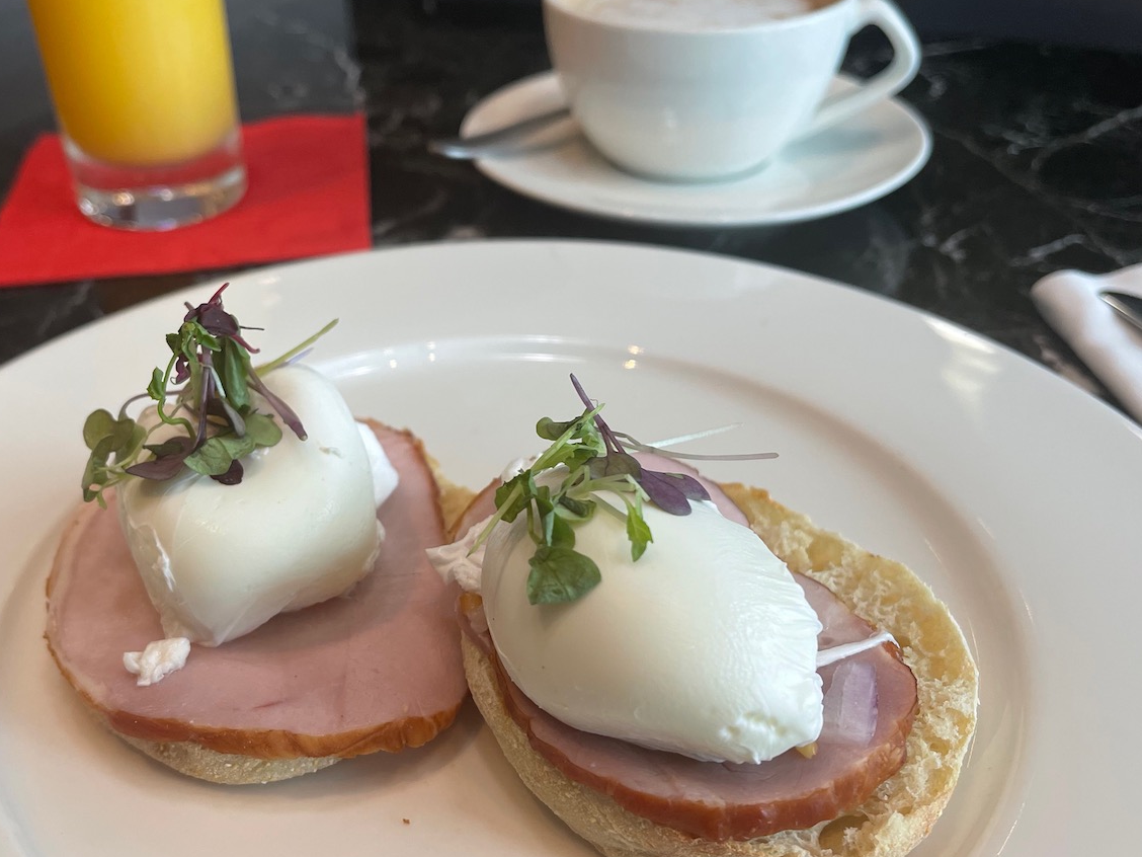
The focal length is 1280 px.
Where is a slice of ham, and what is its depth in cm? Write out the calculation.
Location: (729, 781)
Edges: (514, 717), (902, 745)
Apparent size = √((902 - 514)² + (745 - 717)²) = 389 px
Real size ≈ 7.1 cm
Distance = focal length · real size / apparent size = 1280 · 7.1 / 389 = 23.4 cm
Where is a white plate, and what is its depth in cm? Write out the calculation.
Location: (715, 204)
Edges: (478, 163), (915, 172)
Apparent size = √((915 - 478)² + (172 - 163)²) = 437 px
Real size ≈ 14.4 cm
Distance = focal length · real size / apparent size = 1280 · 14.4 / 437 = 42.2 cm
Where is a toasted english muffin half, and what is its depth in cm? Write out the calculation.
Location: (823, 839)
Edges: (586, 839), (969, 652)
Apparent size = √((969 - 586)² + (839 - 652)²) = 426 px
Real size ≈ 8.0 cm
Distance = focal length · real size / apparent size = 1280 · 8.0 / 426 = 24.0 cm
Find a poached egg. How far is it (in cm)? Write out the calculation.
Location: (663, 638)
Edges: (481, 587), (821, 681)
Apparent size = √((821 - 481)² + (681 - 587)²) = 353 px
Real size ≈ 6.3 cm
Distance = focal length · real size / apparent size = 1280 · 6.3 / 353 = 22.8 cm
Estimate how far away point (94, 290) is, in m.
0.41
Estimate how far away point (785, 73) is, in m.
0.39
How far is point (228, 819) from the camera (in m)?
0.25
